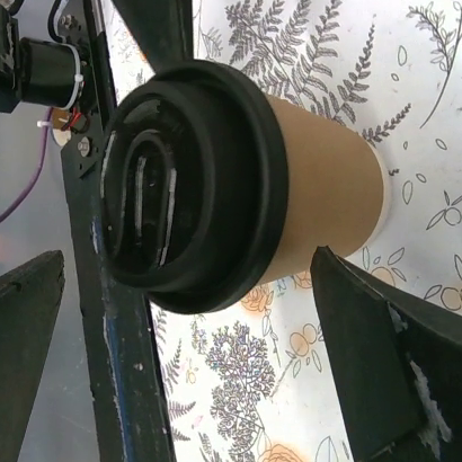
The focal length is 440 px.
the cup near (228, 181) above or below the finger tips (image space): Above.
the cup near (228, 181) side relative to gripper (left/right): Right.
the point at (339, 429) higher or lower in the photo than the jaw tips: Lower.
